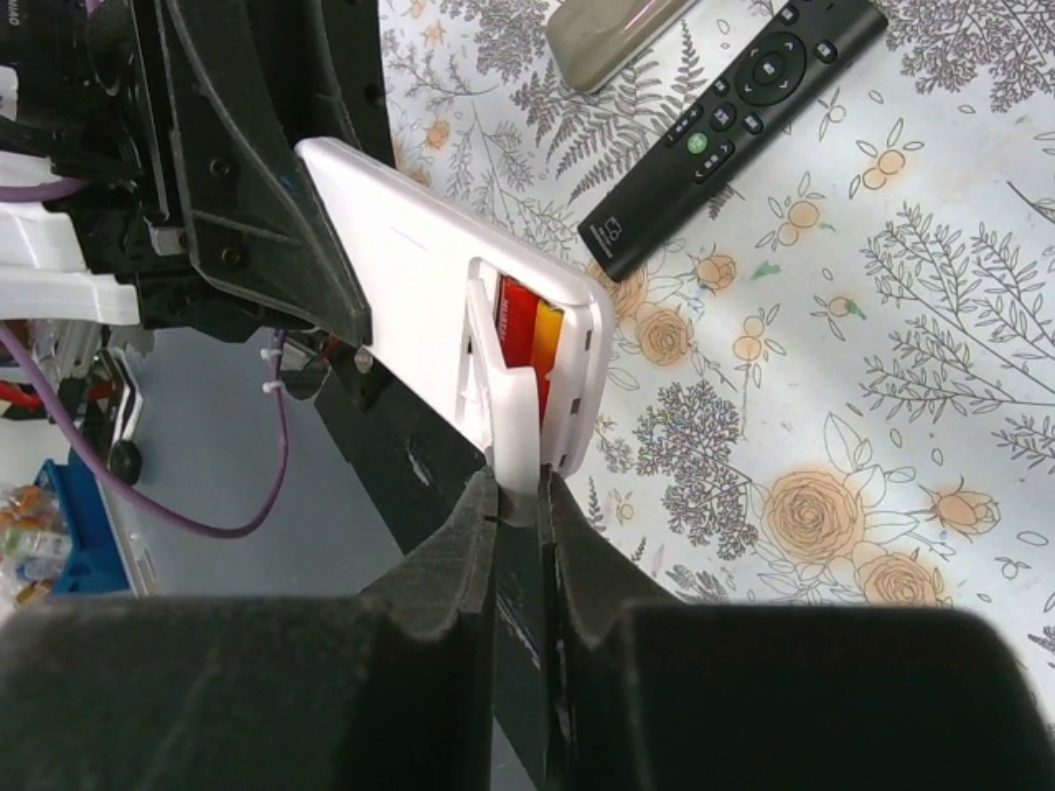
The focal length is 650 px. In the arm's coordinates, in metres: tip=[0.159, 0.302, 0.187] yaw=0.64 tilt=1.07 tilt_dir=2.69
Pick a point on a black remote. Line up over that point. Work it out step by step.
Black remote: at (815, 37)
Going straight down, the gripper lands at: (782, 453)
Error right in the image ~ 0.021 m
Error up in the image ~ 0.169 m
Image right, in the arm's axes = (cos(yaw), sin(yaw)) = (cos(0.64), sin(0.64)) = (0.802, 0.597)
Image up, in the arm's axes = (-sin(yaw), cos(yaw)) = (-0.597, 0.802)
Move = error right * image right + error up * image up = 0.021 * (0.802, 0.597) + 0.169 * (-0.597, 0.802) = (-0.084, 0.148) m
New position = tip + move = (0.159, 0.302) + (-0.084, 0.148) = (0.075, 0.450) m
Distance to move = sqrt((-0.084)**2 + 0.148**2) = 0.170 m
Lined up to begin with (within 0.02 m)? 0.170 >= 0.02, so no
